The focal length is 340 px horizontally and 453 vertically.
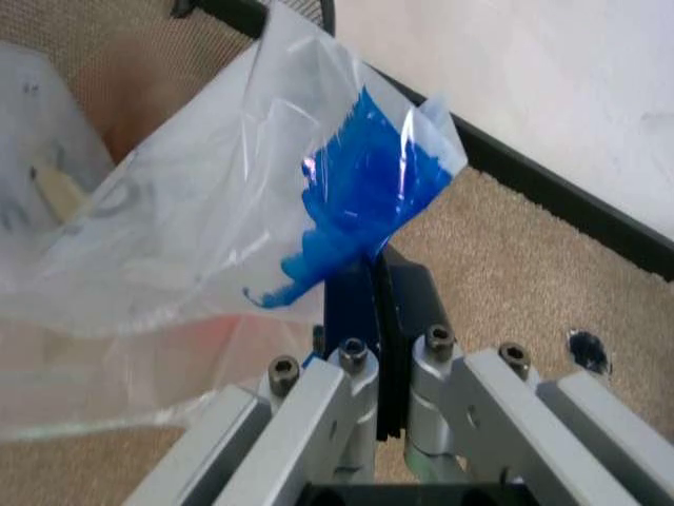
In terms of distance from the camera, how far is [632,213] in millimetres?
455

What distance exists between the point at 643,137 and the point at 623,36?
10.7 centimetres

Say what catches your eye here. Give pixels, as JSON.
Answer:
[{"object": "bag", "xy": [158, 241]}]

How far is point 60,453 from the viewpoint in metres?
0.331

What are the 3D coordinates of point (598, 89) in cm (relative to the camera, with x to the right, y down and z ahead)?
(29.1, -13.6, 37.1)

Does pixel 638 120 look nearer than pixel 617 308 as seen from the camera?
Yes

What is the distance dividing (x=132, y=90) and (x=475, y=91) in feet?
1.508

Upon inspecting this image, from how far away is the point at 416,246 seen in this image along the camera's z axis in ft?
1.504

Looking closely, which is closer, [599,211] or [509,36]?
[509,36]

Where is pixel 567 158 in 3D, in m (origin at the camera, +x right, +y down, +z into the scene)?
(0.305, -0.094, 0.442)

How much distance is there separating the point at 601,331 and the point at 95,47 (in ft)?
2.489

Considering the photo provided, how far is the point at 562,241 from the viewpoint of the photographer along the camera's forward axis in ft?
1.609

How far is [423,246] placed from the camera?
459mm

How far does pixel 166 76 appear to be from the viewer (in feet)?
1.567

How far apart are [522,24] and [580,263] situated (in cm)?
27.5

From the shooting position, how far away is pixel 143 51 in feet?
1.591

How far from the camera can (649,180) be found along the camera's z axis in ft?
1.365
